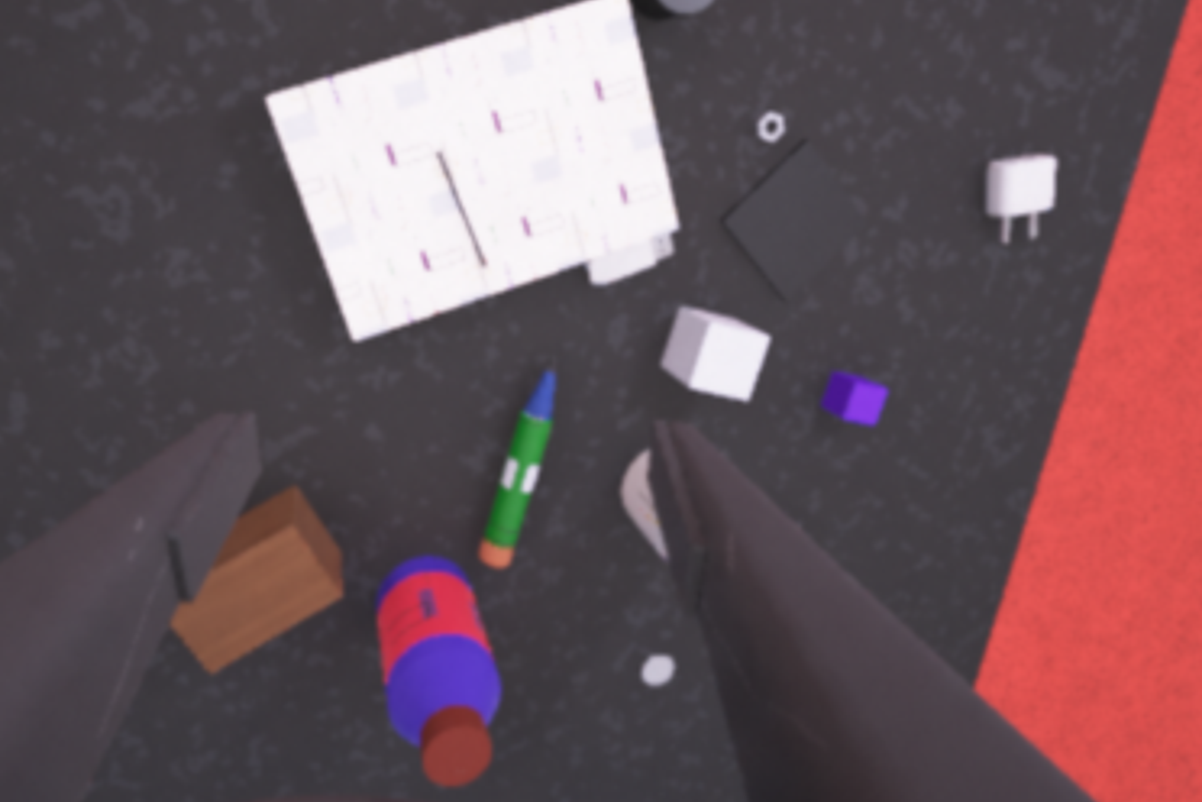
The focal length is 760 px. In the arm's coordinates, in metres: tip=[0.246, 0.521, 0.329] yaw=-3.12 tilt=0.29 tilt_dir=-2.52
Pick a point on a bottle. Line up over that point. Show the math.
Bottle: at (437, 667)
Going straight down, the gripper lands at: (372, 244)
Offset right in the image: about 0.022 m
Offset up in the image: about -0.187 m
Image right, in the arm's axes = (cos(yaw), sin(yaw)) = (cos(-3.12), sin(-3.12)) = (-1.000, -0.022)
Image up, in the arm's axes = (-sin(yaw), cos(yaw)) = (0.022, -1.000)
Move = offset right * image right + offset up * image up = 0.022 * (-1.000, -0.022) + (-0.187) * (0.022, -1.000) = (-0.026, 0.187) m
Goal = tip + move = (0.246, 0.521) + (-0.026, 0.187) = (0.220, 0.708) m
Distance to move = sqrt((-0.026)^2 + 0.187^2) = 0.189 m
Already lined up (within 0.02 m)? 0.189 >= 0.02, so no
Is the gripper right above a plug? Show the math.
Plug: at (628, 257)
Going straight down, the gripper lands at: (372, 244)
Offset right in the image: about 0.136 m
Offset up in the image: about -0.012 m
Image right, in the arm's axes = (cos(yaw), sin(yaw)) = (cos(-3.12), sin(-3.12)) = (-1.000, -0.022)
Image up, in the arm's axes = (-sin(yaw), cos(yaw)) = (0.022, -1.000)
Move = offset right * image right + offset up * image up = 0.136 * (-1.000, -0.022) + (-0.012) * (0.022, -1.000) = (-0.136, 0.009) m
Goal = tip + move = (0.246, 0.521) + (-0.136, 0.009) = (0.110, 0.530) m
Distance to move = sqrt((-0.136)^2 + 0.009^2) = 0.136 m
Lined up (within 0.02 m)? 0.136 >= 0.02, so no
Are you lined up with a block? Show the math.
Block: at (263, 580)
Going straight down, the gripper lands at: (372, 244)
Offset right in the image: about -0.056 m
Offset up in the image: about -0.158 m
Image right, in the arm's axes = (cos(yaw), sin(yaw)) = (cos(-3.12), sin(-3.12)) = (-1.000, -0.022)
Image up, in the arm's axes = (-sin(yaw), cos(yaw)) = (0.022, -1.000)
Move = offset right * image right + offset up * image up = -0.056 * (-1.000, -0.022) + (-0.158) * (0.022, -1.000) = (0.053, 0.159) m
Goal = tip + move = (0.246, 0.521) + (0.053, 0.159) = (0.299, 0.680) m
Distance to move = sqrt(0.053^2 + 0.159^2) = 0.168 m
Lined up (within 0.02 m)? 0.168 >= 0.02, so no
